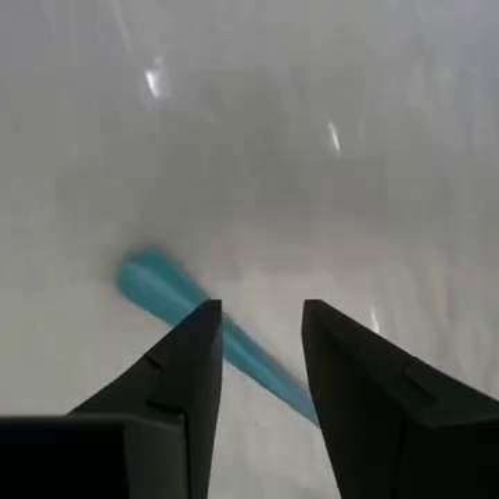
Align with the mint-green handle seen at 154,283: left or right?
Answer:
left
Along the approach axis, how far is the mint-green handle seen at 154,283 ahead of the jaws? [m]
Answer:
approximately 0.041 m
